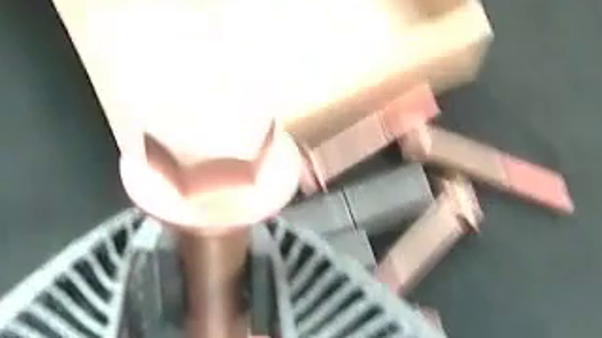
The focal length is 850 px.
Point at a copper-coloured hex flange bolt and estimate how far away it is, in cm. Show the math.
Position in the image: (431, 144)
Opposite edges: (403, 136), (569, 194)
Apparent size = √((569 − 403)² + (194 − 136)²) = 176 px
True size ≈ 7.8 cm
Depth = focal length × true size / apparent size = 850 × 7.8 / 176 = 37.7 cm
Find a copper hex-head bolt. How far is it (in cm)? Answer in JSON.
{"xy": [233, 182], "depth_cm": 11.1}
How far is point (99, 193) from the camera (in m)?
0.40
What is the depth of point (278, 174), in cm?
11.4
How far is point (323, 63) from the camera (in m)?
0.43
